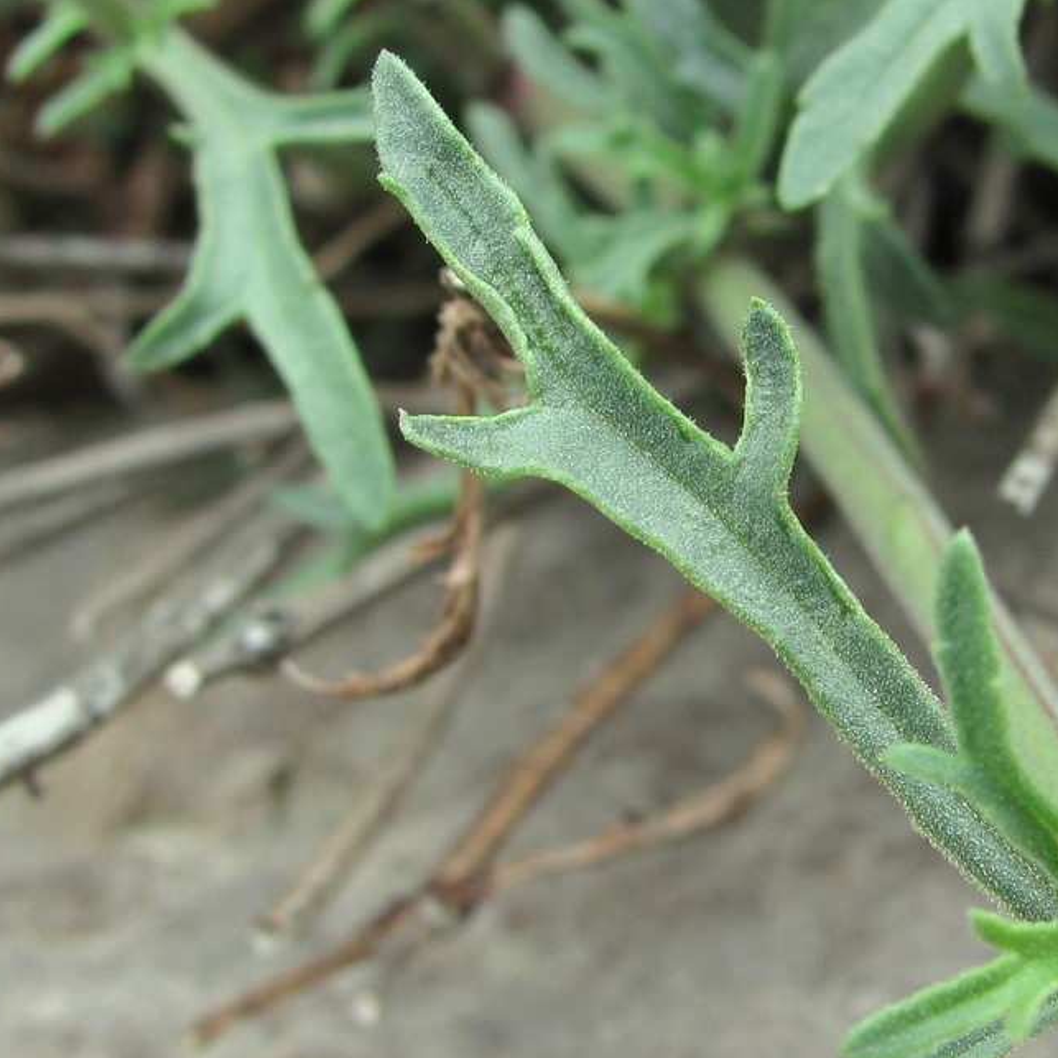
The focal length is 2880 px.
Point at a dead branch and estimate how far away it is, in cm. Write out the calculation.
Position in the image: (484, 828)
Endpoints: (199, 1045), (713, 604)
Span in the image = √((713 - 199)² + (1045 - 604)²) = 677 px
Physical span ≈ 3.8 cm
Distance from the camera = focal length · physical span / span in the image = 2880 · 3.8 / 677 = 16.2 cm
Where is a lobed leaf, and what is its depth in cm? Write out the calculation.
Position in the image: (672, 476)
Endpoints: (374, 69), (1055, 910)
Span in the image = √((1055 - 374)² + (910 - 69)²) = 1082 px
Physical span ≈ 4.7 cm
Distance from the camera = focal length · physical span / span in the image = 2880 · 4.7 / 1082 = 12.5 cm
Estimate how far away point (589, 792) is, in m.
0.169
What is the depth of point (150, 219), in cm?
19.1
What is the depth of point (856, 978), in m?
0.158
